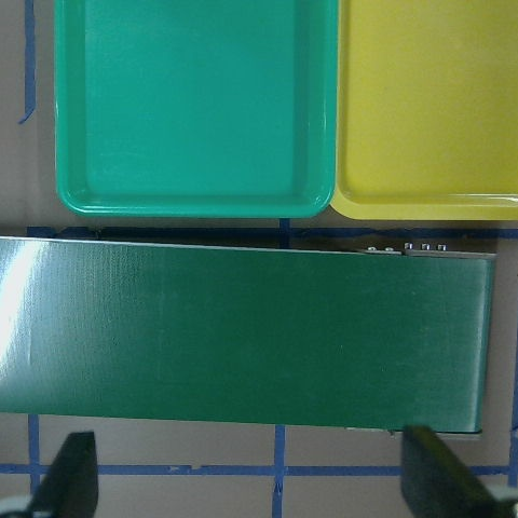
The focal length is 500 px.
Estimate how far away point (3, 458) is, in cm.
50.0
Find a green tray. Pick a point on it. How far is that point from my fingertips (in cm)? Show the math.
Where the fingertips would meet: at (245, 439), depth ≈ 16.0 cm
Green tray: at (198, 103), depth ≈ 47.0 cm
Forward = object depth - fingertip depth = 47.0 - 16.0 = 31.0 cm
Right of the fingertips ≈ -2.1 cm
Down from the fingertips ≈ -20.4 cm
Straight-line distance = √(forward² + right² + down²) = √(31.0² + (-2.1)² + (-20.4)²) = 37.2 cm
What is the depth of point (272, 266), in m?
0.415
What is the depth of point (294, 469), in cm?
50.1
